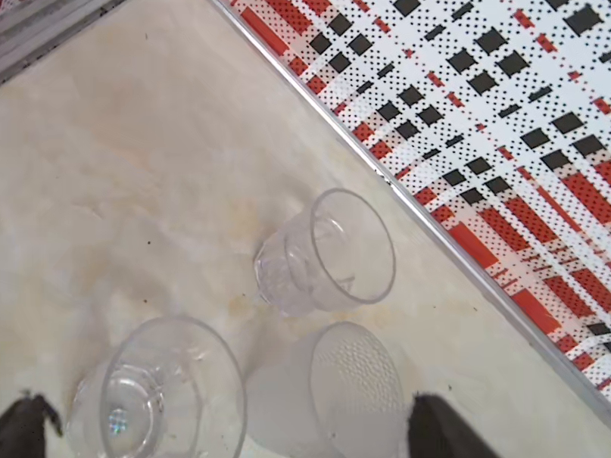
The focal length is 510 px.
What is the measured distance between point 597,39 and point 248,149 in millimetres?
324

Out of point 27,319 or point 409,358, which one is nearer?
point 27,319

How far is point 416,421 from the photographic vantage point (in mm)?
103

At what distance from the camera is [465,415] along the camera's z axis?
0.558 m

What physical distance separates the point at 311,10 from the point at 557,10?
23.2 centimetres

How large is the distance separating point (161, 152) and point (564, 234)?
18.50 inches

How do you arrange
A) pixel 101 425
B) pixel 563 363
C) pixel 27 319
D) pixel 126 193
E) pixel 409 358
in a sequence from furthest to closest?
pixel 563 363 → pixel 409 358 → pixel 126 193 → pixel 27 319 → pixel 101 425

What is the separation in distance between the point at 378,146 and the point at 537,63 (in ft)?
0.646

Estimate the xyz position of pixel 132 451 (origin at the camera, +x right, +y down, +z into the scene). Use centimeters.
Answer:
(-11.4, 13.1, 34.1)

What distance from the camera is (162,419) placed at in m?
0.356

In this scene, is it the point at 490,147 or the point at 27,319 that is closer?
the point at 27,319

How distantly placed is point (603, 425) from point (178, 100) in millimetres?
616

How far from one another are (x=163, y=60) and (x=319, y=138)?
19.0cm

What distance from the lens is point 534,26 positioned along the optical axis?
1.597 feet

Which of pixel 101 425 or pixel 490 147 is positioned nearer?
pixel 101 425

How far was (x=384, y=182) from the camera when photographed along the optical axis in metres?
0.634

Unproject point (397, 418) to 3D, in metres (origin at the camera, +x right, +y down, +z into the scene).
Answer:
(0.055, 0.109, 0.364)

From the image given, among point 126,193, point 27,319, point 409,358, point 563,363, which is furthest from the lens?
point 563,363

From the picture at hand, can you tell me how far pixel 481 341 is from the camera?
0.614 meters

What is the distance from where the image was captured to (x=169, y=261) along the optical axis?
0.400 meters

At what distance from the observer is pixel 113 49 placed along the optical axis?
0.423m

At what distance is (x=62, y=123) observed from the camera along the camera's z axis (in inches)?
14.65

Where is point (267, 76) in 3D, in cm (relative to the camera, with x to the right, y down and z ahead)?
(-4.2, -15.7, 54.2)
